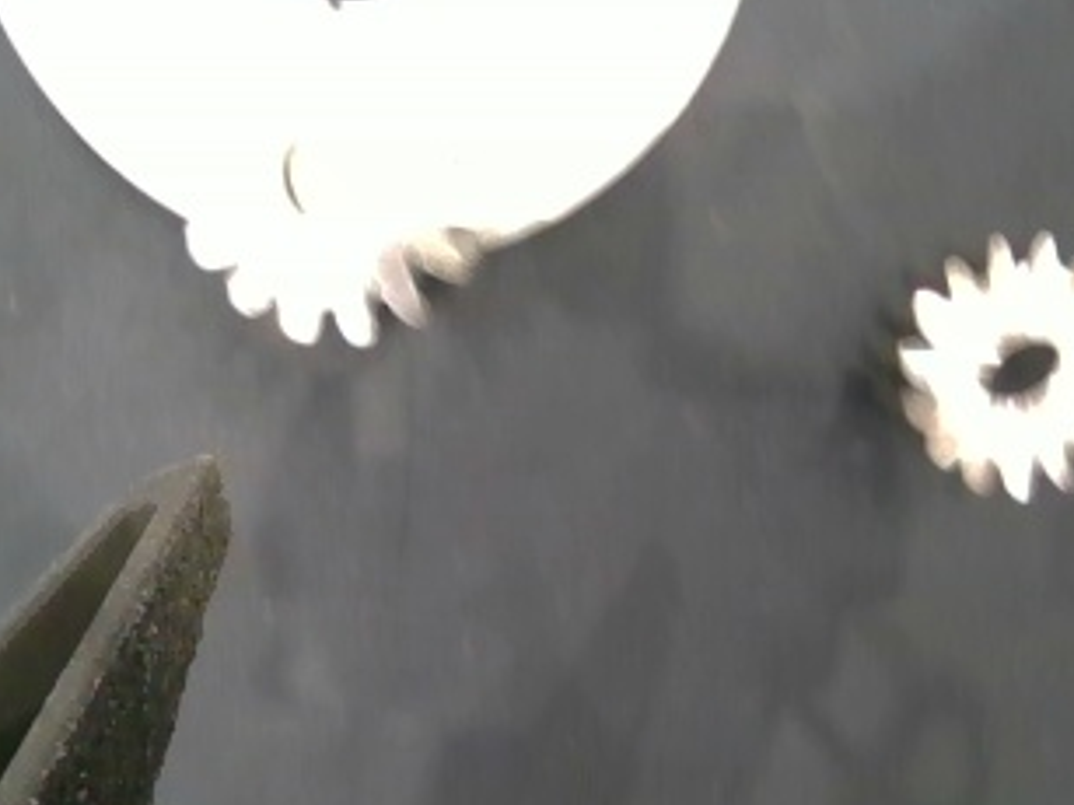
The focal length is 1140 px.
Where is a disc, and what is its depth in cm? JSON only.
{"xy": [613, 71], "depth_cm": 20.4}
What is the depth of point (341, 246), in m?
0.215
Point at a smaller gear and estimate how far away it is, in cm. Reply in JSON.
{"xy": [1026, 369], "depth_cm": 20.3}
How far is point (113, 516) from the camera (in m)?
0.112
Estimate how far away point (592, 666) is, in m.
0.245
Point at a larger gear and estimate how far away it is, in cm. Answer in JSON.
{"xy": [341, 246], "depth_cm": 21.5}
